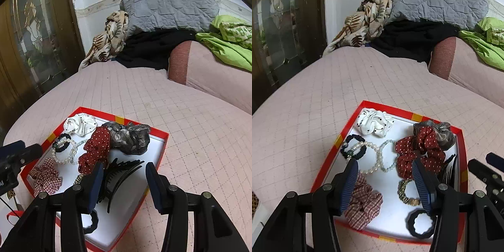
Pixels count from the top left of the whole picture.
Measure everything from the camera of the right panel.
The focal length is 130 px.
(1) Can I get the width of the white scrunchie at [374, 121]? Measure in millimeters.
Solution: Probably around 47 millimeters.
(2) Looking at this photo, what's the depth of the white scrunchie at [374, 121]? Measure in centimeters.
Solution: 24.5 centimeters or so.
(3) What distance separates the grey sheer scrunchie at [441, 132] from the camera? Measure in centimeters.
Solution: It's 22.2 centimeters away.
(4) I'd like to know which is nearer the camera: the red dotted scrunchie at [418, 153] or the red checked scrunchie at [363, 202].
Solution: the red checked scrunchie
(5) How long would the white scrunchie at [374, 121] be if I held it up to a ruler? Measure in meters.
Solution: It comes to about 0.080 meters.
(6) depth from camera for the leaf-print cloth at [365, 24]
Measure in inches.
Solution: Maybe 21.8 inches.
